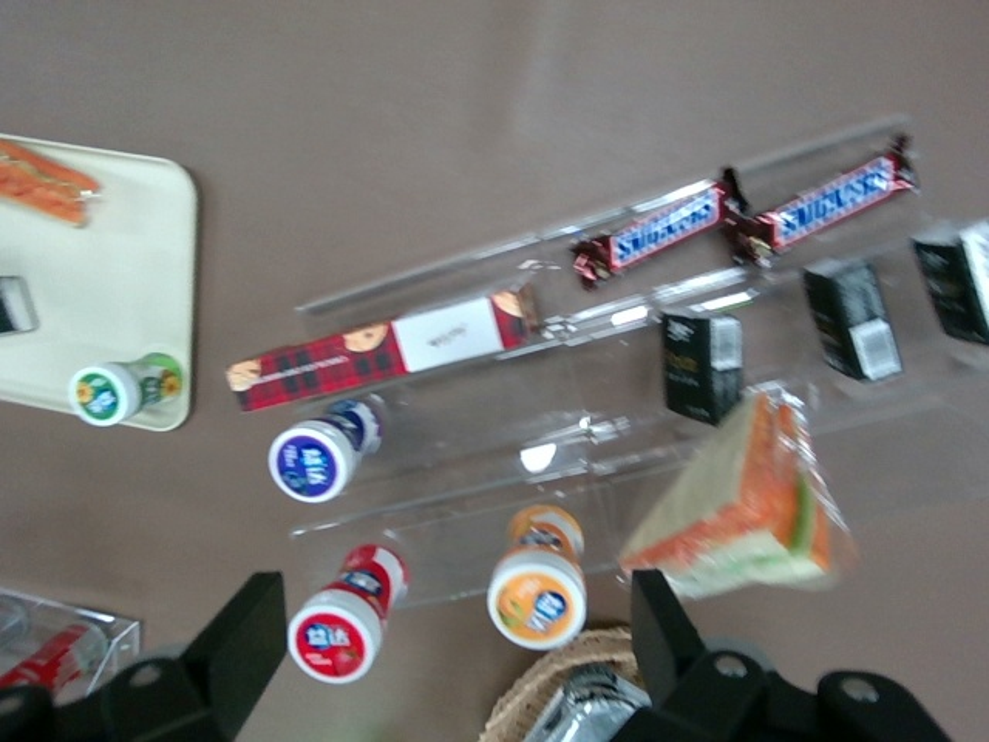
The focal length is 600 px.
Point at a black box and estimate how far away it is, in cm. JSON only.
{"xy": [842, 286], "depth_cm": 36.0}
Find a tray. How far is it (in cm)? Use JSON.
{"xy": [112, 282], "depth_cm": 58.4}
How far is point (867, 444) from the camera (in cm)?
51.6
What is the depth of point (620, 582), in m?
0.58
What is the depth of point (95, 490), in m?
0.64
